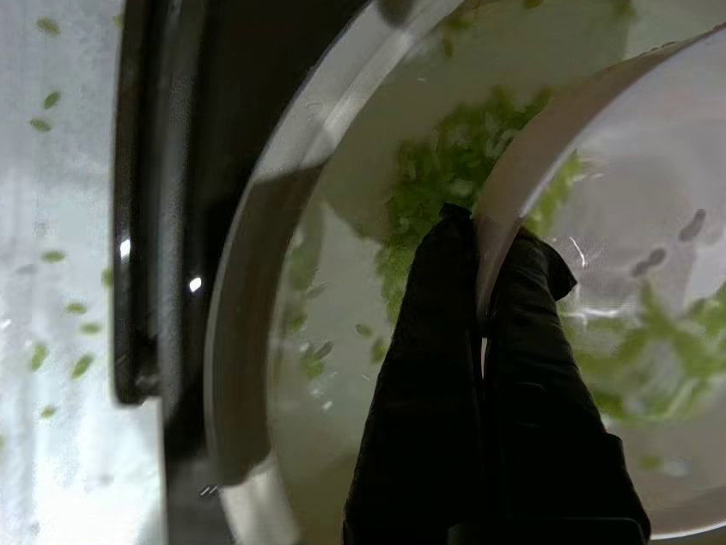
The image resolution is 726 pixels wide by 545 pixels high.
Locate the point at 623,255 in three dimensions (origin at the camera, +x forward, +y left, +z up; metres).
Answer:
(0.154, -0.075, 0.005)

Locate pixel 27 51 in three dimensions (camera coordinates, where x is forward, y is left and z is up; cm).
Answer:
(25.9, 14.4, 9.6)

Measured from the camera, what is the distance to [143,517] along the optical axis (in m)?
0.324

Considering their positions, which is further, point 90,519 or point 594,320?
point 90,519

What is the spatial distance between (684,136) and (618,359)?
67mm

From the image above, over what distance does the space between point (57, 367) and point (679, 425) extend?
0.914 ft

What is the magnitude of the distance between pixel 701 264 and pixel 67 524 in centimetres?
33.2

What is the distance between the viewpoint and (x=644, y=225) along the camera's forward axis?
0.495 feet

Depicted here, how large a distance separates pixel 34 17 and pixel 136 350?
156mm

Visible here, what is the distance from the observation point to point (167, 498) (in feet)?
1.066

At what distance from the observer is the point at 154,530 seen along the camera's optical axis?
0.327 meters

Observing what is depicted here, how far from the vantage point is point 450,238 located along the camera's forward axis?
4.80 inches

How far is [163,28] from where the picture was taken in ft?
0.816

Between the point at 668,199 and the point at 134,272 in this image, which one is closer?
the point at 668,199

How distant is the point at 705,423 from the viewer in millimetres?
155

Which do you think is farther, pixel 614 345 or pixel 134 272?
pixel 134 272

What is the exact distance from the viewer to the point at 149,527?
326mm

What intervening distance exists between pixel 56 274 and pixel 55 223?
0.080 feet

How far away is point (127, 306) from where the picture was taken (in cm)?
29.0

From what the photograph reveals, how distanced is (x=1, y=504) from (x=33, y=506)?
15mm

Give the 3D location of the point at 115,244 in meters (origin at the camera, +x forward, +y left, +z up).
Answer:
(0.282, 0.117, 0.013)
